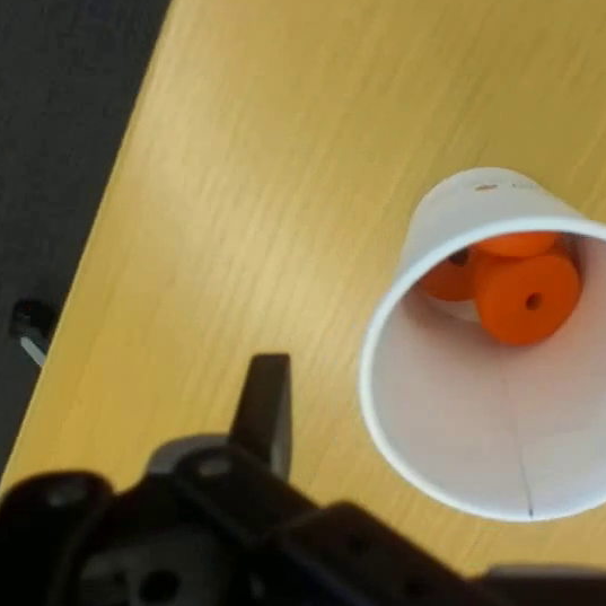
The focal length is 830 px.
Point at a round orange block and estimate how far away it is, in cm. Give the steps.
Pixel: (528, 289)
Edge pixels: (476, 304), (579, 294)
Span in pixels = sqrt((579 - 476)^2 + (304 - 294)^2) = 103 px
Real span: about 3.7 cm
Distance from the camera = focal length * real span / span in pixels = 830 * 3.7 / 103 = 29.8 cm
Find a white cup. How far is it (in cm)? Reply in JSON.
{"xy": [523, 430], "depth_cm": 25.3}
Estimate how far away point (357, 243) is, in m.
0.316
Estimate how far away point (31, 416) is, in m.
0.349
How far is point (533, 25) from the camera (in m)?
0.283
